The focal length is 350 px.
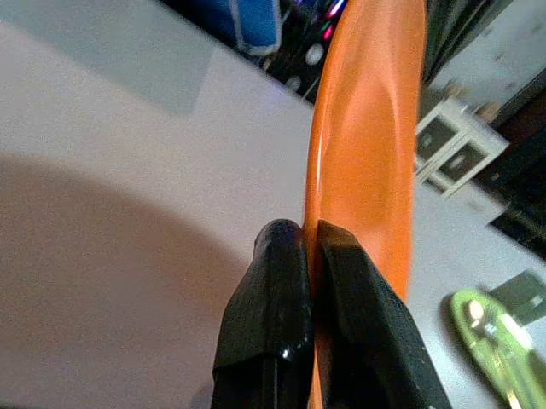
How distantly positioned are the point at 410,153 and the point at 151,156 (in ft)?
0.730

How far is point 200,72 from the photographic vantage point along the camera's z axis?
1.704 feet

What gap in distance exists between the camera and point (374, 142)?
174 millimetres

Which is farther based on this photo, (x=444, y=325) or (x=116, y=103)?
(x=444, y=325)

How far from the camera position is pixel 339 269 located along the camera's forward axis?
7.2 cm

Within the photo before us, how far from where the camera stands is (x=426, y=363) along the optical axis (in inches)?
2.43

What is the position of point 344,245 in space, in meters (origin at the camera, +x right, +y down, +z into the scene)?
(0.016, 0.009, 0.078)

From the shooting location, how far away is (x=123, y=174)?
0.281 meters

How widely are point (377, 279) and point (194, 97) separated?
42.9 centimetres

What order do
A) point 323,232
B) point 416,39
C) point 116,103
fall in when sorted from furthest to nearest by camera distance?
1. point 116,103
2. point 416,39
3. point 323,232

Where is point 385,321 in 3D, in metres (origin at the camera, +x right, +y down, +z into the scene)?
(0.020, 0.021, 0.062)

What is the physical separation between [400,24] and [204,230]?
0.673 feet

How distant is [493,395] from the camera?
1.289 ft

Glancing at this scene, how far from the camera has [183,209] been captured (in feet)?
0.965

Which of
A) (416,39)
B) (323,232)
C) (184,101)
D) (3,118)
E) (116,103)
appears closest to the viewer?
(323,232)

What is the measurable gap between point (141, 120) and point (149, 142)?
3.4 centimetres

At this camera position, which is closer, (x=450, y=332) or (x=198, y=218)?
(x=198, y=218)

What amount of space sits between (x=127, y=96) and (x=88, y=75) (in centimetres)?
4.1

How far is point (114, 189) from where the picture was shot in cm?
26.5

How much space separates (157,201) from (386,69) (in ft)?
0.653

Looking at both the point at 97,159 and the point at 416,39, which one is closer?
the point at 416,39

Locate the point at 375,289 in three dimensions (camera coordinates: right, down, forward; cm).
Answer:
(2.0, 1.7, 6.8)

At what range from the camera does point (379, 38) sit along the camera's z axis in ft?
0.506
